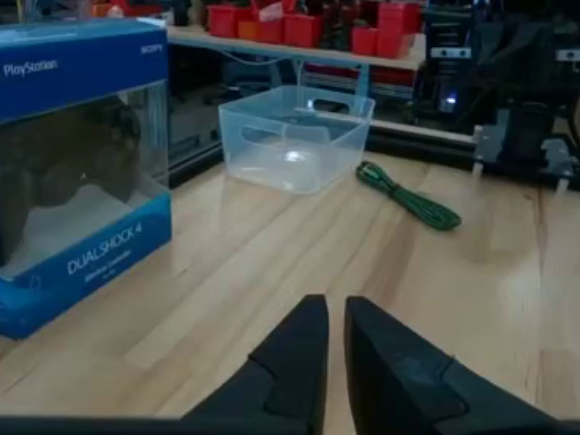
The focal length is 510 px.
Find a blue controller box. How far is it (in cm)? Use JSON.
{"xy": [32, 102], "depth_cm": 29.3}
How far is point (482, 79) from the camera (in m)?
0.47
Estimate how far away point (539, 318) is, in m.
0.40
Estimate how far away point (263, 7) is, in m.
2.28
